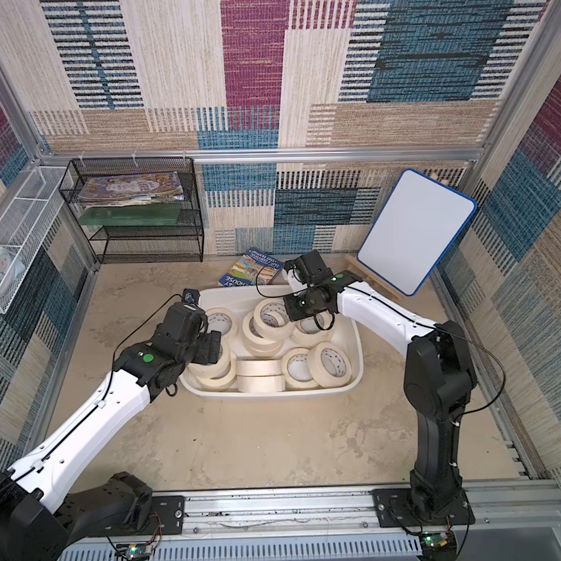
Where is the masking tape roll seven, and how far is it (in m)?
(258, 367), 0.873 m
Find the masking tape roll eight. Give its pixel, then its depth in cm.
(245, 383), 85.2 cm
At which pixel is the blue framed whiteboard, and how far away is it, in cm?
(420, 225), 88.9 cm
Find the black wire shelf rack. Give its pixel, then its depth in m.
(134, 212), 1.031 m
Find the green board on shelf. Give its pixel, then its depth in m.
(168, 212), 1.040 m
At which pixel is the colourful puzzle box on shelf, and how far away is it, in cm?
(102, 189), 86.0 cm
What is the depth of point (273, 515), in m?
0.757
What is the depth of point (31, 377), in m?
0.912
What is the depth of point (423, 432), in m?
0.606
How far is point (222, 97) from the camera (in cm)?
86.2
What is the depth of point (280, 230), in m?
1.205
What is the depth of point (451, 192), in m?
0.877
